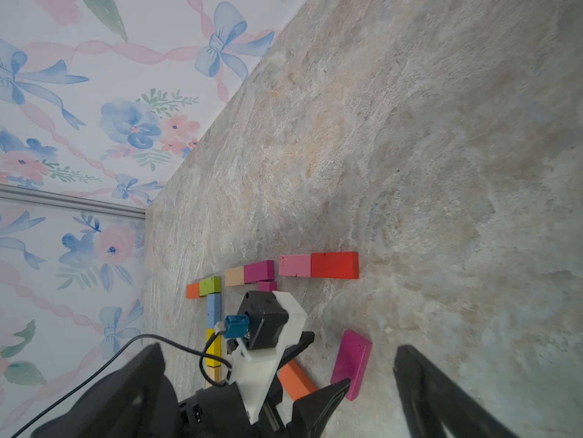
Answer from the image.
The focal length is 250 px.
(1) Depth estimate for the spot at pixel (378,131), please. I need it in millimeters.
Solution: 313 mm
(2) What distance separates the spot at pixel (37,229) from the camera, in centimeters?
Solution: 72.2 cm
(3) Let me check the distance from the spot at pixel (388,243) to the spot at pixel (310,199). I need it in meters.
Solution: 0.133 m
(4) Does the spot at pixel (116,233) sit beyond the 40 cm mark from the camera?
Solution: yes
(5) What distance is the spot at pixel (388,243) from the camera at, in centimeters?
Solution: 28.2 cm
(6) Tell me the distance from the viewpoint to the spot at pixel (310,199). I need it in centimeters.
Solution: 37.1 cm
